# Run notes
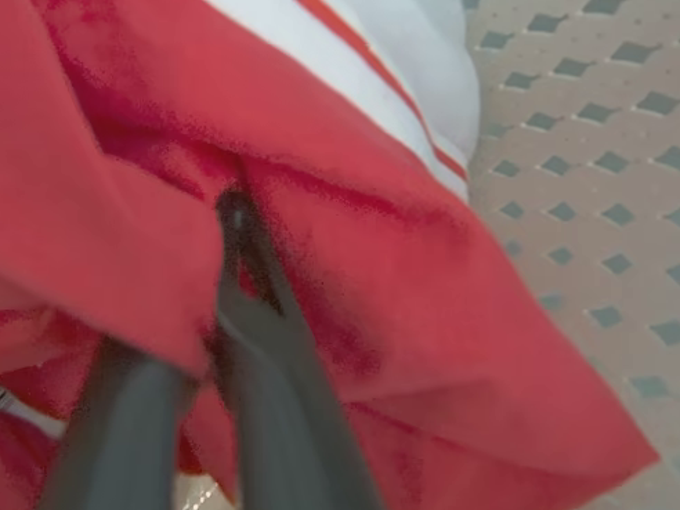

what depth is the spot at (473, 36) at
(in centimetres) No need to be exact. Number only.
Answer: 15
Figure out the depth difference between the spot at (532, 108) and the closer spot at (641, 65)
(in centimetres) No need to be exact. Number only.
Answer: 2
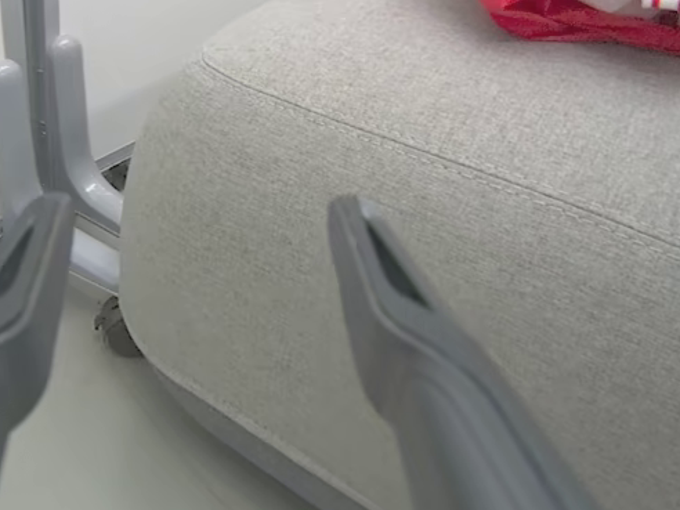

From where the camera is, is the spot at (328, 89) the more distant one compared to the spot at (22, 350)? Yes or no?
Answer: Yes.
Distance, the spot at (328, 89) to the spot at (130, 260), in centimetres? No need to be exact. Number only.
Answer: 19
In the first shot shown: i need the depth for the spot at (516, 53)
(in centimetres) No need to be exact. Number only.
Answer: 15
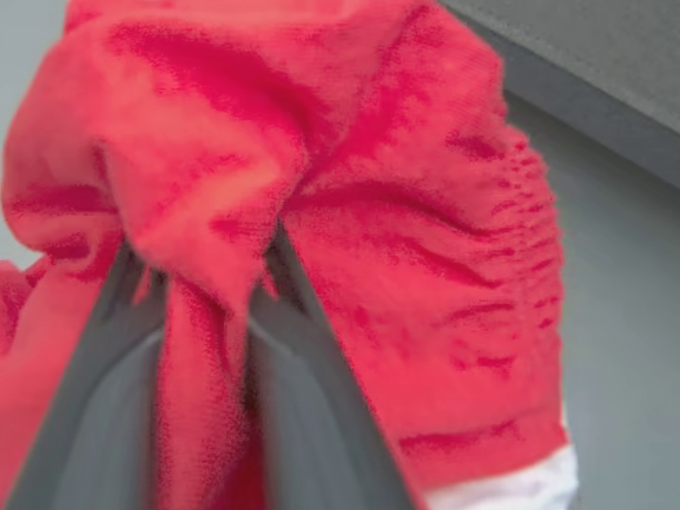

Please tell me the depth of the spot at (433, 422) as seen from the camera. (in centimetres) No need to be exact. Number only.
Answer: 10
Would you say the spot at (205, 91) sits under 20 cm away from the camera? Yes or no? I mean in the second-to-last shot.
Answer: No.
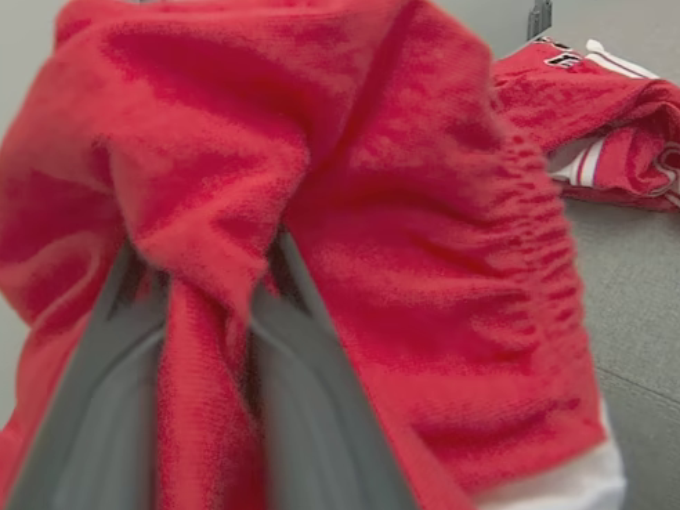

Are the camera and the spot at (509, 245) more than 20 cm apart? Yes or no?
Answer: No.
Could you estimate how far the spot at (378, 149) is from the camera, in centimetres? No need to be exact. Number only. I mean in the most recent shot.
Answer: 9
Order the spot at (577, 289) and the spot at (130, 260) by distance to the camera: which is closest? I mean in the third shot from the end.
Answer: spot at (577, 289)
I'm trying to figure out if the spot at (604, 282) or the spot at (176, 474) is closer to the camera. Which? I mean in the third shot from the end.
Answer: spot at (604, 282)
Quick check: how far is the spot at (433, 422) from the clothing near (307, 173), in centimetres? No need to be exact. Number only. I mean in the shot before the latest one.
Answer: 4
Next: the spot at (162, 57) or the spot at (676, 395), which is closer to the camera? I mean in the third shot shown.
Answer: spot at (162, 57)
